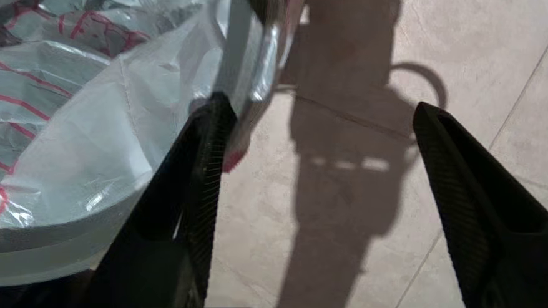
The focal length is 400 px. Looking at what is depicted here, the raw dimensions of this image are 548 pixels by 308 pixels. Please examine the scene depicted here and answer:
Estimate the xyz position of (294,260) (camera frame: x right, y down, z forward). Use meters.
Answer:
(0.025, 0.131, 0.501)

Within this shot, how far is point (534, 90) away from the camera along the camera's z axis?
375 mm

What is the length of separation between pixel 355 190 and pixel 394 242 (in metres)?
0.08

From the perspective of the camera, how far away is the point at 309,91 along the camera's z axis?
41.3cm

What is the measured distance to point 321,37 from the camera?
1.276ft

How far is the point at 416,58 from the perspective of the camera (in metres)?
0.38

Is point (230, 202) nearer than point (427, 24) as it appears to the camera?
No

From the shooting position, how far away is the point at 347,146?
1.410ft

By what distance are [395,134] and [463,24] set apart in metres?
0.12

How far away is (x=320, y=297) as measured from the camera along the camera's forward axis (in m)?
0.52

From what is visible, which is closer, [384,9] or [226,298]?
[384,9]

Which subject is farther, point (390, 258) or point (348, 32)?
point (390, 258)

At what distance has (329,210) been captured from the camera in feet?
1.52

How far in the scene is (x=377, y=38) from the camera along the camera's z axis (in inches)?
14.91

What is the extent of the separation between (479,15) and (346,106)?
15.0 centimetres

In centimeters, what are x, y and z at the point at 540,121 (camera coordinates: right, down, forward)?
(26.6, -3.2, 38.7)

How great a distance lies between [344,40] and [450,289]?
328 mm
